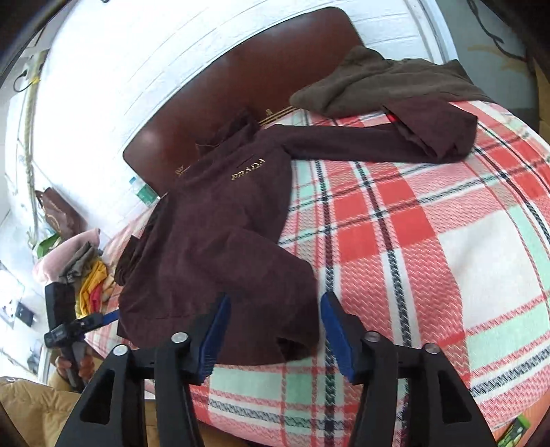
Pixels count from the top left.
[request] Please tell me the depth of the olive-brown garment seen at (377, 82) as seen from the camera.
A: 16.4 inches
B: 10.2 inches
[reply] B
[request] Quick check: how far is the olive-brown garment seen at (377, 82) from the dark red headboard seen at (240, 78)?
A: 7.5 inches
B: 14.2 inches
C: 2.1 inches
D: 4.0 inches
[reply] B
[request] For this image, determine the depth of the dark red headboard seen at (240, 78).
A: 36.2 inches
B: 4.0 inches
C: 8.4 inches
D: 17.4 inches
[reply] D
[request] Which of point (439, 271) and point (339, 214) is at the greater distance from the camera?
A: point (339, 214)
B: point (439, 271)
[reply] A
[request] Could you check if point (307, 372) is closer to the camera than 2 inches?
A: Yes
B: No
[reply] B
[request] Which of point (371, 349) and point (265, 75) is at the greater distance from the camera?
A: point (265, 75)
B: point (371, 349)
[reply] A
[request] Judge whether point (370, 289) lies more than 3 inches away from the camera.
A: Yes
B: No
[reply] A
